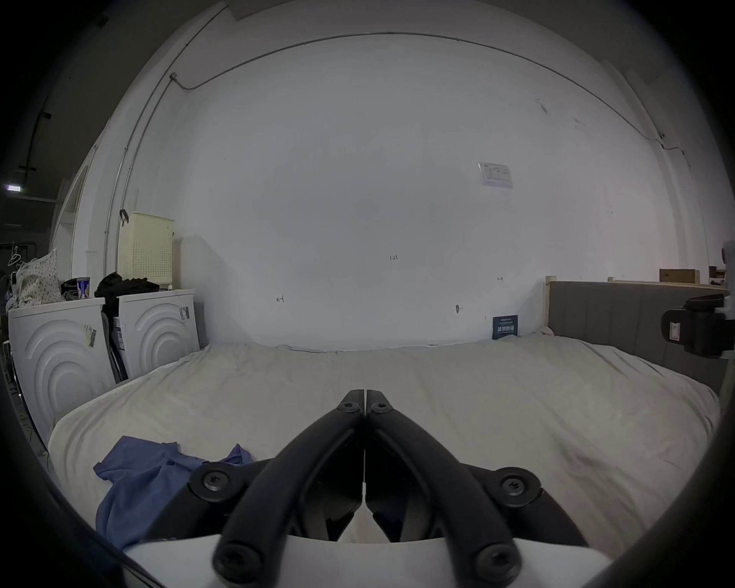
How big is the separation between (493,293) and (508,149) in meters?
0.988

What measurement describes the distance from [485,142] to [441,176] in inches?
18.04

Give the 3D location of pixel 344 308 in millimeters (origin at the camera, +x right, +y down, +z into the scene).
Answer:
(-125, 71, 1168)

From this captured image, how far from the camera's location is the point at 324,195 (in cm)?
113.8

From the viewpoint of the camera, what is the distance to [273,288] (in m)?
1.192

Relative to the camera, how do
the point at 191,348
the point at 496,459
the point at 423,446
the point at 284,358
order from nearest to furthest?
the point at 423,446 < the point at 496,459 < the point at 284,358 < the point at 191,348

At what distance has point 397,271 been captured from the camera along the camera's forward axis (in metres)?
1.140

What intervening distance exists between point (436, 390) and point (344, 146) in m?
1.333

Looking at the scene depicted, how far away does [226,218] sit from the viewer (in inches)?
46.78

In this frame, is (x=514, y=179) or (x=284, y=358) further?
(x=514, y=179)

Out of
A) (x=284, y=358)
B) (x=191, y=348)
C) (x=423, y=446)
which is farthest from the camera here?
(x=191, y=348)

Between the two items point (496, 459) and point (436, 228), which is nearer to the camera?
point (496, 459)

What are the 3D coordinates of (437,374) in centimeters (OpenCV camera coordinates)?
(24.7, 28.0, 71.6)

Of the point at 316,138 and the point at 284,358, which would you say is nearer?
the point at 284,358

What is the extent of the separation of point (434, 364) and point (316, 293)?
71.4 centimetres

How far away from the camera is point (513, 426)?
14.30 inches

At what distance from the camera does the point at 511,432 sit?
1.141ft

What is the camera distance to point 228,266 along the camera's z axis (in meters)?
1.208

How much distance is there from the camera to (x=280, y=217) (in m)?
1.163

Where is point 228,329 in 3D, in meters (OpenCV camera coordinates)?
(-0.910, 0.224, 1.232)

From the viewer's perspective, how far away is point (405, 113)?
1.065 m

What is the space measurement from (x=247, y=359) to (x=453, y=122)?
5.897 ft

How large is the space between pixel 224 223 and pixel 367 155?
3.305 feet
